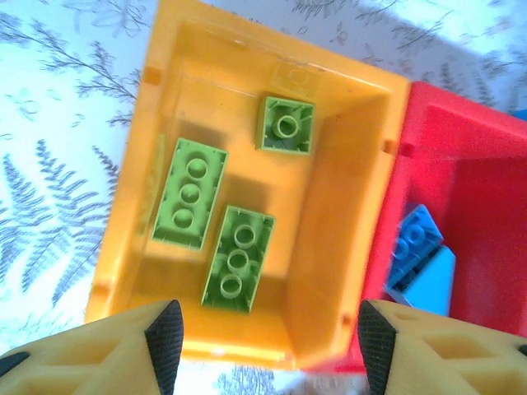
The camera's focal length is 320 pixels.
Determine if the end effector, advanced 11 cm along its pointing direction, would still be short of the red bin at 461,164.

Yes

How far do the fingertips need to slide left or right to match up with the yellow bin at 132,206? No need to be exact.

6 cm to the left

If you want to line up with the red bin at 461,164, is it a left or a right move?

Right

How far is the yellow bin at 132,206 beyond where the jaws currently end, along the gripper axis? No need to be exact.

About 5 cm

